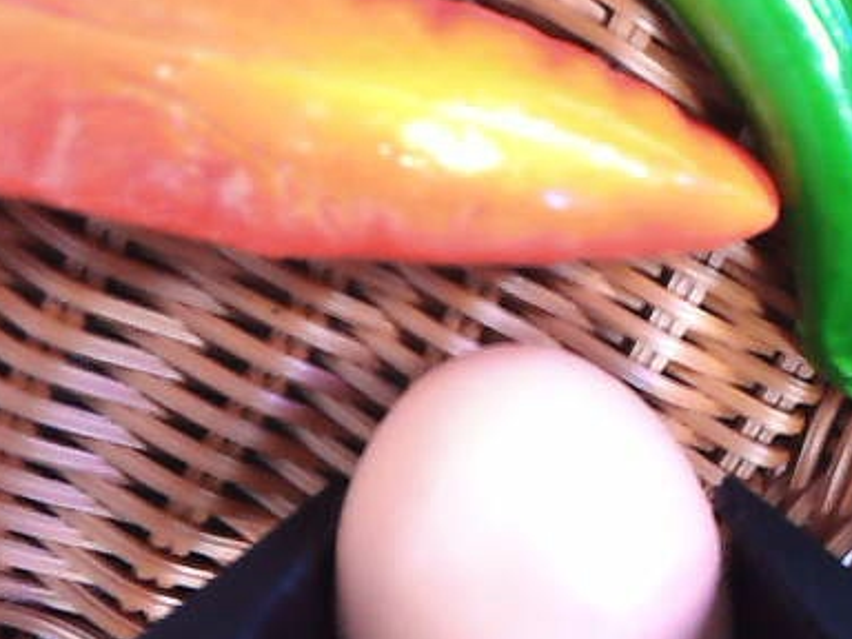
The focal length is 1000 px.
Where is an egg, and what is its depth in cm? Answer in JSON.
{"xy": [535, 622], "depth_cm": 8.8}
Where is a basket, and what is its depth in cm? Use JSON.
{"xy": [67, 409], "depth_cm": 12.6}
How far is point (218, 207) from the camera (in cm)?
9.8
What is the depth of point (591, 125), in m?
0.11
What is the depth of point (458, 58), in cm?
10.0
